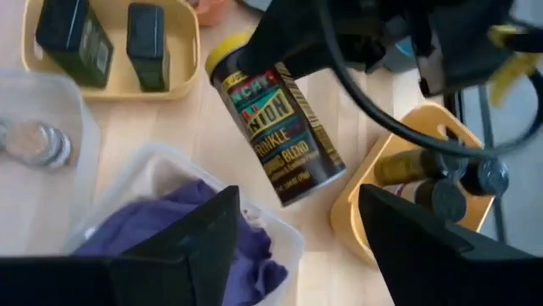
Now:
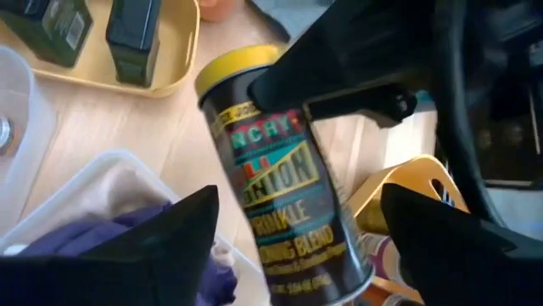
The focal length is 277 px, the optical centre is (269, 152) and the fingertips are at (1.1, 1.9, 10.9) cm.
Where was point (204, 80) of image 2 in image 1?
[209, 63]
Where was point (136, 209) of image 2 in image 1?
[175, 189]
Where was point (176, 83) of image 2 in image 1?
[190, 80]
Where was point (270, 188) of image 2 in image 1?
[261, 123]
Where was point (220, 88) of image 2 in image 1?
[220, 66]
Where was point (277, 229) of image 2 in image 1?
[270, 149]
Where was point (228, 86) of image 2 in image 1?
[224, 64]
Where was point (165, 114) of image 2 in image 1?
[186, 111]
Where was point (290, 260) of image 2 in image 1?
[282, 167]
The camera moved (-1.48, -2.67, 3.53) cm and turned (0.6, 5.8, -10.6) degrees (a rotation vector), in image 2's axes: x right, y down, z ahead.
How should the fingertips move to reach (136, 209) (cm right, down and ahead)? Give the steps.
In image 1: (175, 189)
Lens distortion: small
With the camera's turn undone = (175, 189) rotated by (-0.6, -5.8, 10.6) degrees = (137, 172)
Shift in y = 172 − 209 = -37 px
Pixels from centre = 172 − 152 = 20 px
Depth = (focal length × move down − pixels from centre × move ahead) ÷ shift = (277 × (-2.67) − 20 × 3.53) ÷ (-37) = (-739.59 − 70.6) ÷ (-37) = -810.19 ÷ (-37) = 21.9 cm
Right of the camera ≈ -10.7 cm
Down from the camera ≈ 4.5 cm
From the fingertips = (right, down, depth) − fingertips = (-10.7, 4.5, 21.9) − (1.1, 1.9, 10.9) = (-11.8, 2.6, 11.0) cm
Would closing now pinch that exact spot? no
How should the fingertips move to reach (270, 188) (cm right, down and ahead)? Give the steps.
In image 1: (261, 123)
Lens distortion: small
With the camera's turn undone = (261, 123) rotated by (-0.6, -5.8, 10.6) degrees = (238, 122)
Shift in y = 122 − 188 = -66 px
Pixels from centre = 122 − 152 = -30 px
Depth = (focal length × move down − pixels from centre × move ahead) ÷ shift = (277 × (-2.67) − (-30) × 3.53) ÷ (-66) = (-739.59 − (-105.9)) ÷ (-66) = -633.69 ÷ (-66) = 9.6 cm
Right of the camera = (x − centre x) × depth ÷ focal length = (270 − 269) × 9.6 ÷ 277 = 0.0 cm
Down from the camera = (y − centre y) × depth ÷ focal length = (188 − 152) × 9.6 ÷ 277 = 1.2 cm
From the fingertips = (right, down, depth) − fingertips = (0.0, 1.2, 9.6) − (1.1, 1.9, 10.9) = (-1.1, -0.7, -1.3) cm
Would closing now pinch that exact spot? maybe
